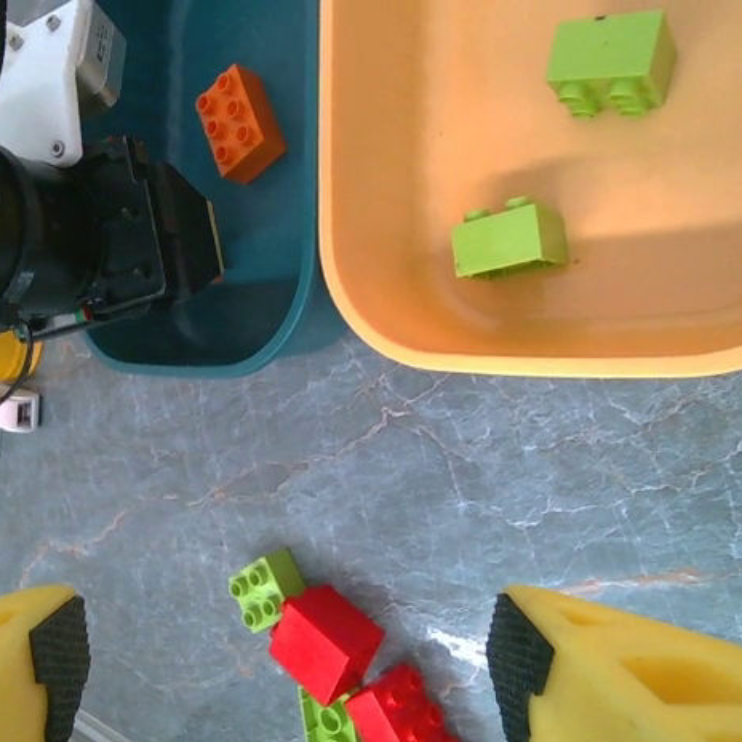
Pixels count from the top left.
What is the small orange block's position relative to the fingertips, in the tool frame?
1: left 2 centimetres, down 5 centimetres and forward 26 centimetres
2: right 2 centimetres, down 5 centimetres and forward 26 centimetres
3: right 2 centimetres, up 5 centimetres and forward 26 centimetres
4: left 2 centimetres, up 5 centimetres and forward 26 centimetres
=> 4: left 2 centimetres, up 5 centimetres and forward 26 centimetres
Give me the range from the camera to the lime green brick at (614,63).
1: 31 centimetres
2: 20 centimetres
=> 2: 20 centimetres
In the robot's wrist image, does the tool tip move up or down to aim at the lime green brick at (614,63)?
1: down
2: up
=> 2: up
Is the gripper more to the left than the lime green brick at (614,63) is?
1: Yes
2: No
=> 1: Yes
